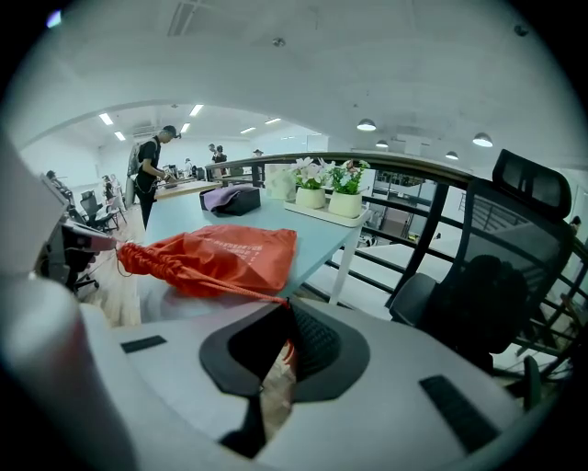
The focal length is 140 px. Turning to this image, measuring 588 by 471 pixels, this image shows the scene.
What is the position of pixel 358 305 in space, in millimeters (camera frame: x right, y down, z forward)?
(464, 520, 837)

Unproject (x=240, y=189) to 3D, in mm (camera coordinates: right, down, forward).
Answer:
(-197, -160, 497)

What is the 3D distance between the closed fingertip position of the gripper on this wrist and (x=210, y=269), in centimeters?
12.9

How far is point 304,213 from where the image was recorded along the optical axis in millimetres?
509

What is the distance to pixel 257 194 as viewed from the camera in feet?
1.864

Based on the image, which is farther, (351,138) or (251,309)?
(351,138)

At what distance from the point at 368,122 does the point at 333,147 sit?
216.3 cm

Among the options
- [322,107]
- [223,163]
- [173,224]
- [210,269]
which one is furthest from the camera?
[322,107]

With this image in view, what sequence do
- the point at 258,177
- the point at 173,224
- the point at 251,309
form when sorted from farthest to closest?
the point at 258,177
the point at 173,224
the point at 251,309

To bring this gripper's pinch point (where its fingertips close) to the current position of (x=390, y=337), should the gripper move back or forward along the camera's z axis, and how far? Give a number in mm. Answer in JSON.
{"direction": "back", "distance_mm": 58}

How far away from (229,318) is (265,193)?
846 millimetres

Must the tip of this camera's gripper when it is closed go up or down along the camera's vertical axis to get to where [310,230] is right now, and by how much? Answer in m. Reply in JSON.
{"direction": "up", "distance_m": 0.055}

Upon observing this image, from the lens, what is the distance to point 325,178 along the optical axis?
0.418 metres

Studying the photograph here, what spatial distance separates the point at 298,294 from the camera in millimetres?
1058

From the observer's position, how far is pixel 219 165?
1.746 m

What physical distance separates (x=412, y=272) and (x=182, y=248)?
0.975 m

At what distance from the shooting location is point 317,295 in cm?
104.1

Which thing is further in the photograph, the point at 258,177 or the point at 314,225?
the point at 258,177

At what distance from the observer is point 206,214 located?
50.2cm

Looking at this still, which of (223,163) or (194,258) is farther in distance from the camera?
(223,163)

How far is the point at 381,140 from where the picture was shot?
433.0cm

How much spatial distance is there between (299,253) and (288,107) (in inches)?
147.79

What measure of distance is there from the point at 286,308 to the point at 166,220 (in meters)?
0.625

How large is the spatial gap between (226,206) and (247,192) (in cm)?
9.6

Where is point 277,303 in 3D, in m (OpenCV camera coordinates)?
(-0.011, 0.054, 0.095)

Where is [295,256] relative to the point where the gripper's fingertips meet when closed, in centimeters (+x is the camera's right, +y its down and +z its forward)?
(1.4, -0.1, 17.7)

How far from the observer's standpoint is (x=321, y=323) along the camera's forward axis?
7.2 cm
